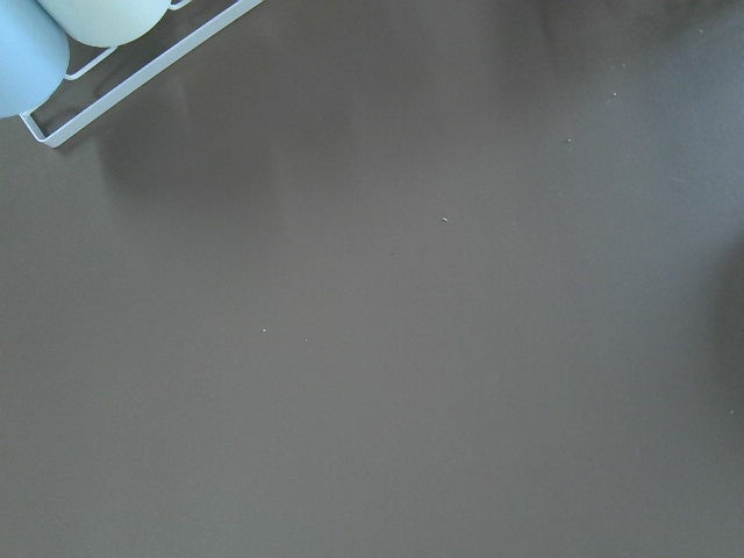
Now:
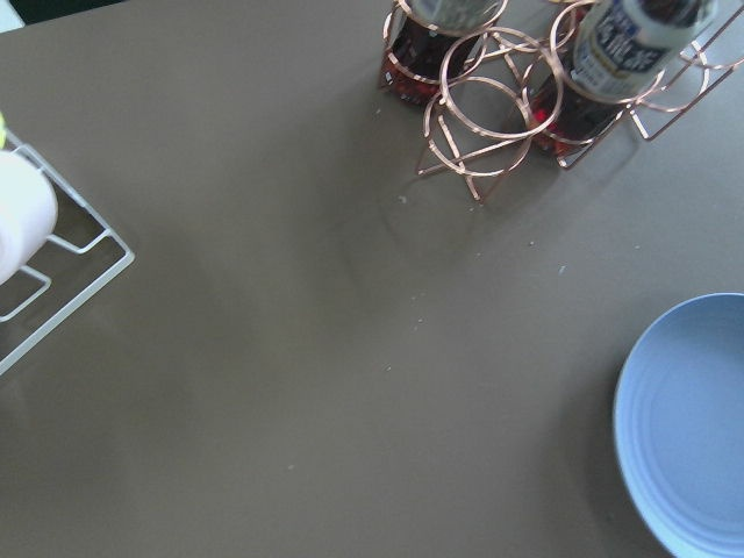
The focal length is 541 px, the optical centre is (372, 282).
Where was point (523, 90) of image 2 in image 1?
out of view
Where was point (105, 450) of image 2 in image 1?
[258, 163]
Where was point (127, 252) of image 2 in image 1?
out of view
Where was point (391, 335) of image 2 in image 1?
[577, 104]
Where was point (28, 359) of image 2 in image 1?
[193, 57]
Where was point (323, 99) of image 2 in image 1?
out of view
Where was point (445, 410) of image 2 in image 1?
[620, 199]
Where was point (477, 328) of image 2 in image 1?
[679, 116]
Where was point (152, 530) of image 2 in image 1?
[295, 250]
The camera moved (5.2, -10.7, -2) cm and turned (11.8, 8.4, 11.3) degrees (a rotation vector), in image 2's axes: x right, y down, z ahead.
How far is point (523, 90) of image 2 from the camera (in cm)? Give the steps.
Same point in image 1: out of view, so can't triangulate
Depth by eye: about 47.0 cm
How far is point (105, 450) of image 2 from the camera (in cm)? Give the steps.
Same point in image 1: (258, 163)
Lens distortion: small
Without the rotation = (258, 163) rotated by (-11.8, -8.4, -11.3) degrees = (164, 306)
Parallax in y = 306 - 450 = -144 px
Pixels from centre = 306 - 282 = 24 px
Depth = (focal length * move down - pixels from centre * move ahead) / parallax = (541 * (-10.7) - 24 * (-2)) / (-144) = (-5788.7 - (-48)) / (-144) = -5740.7 / (-144) = 39.9 cm
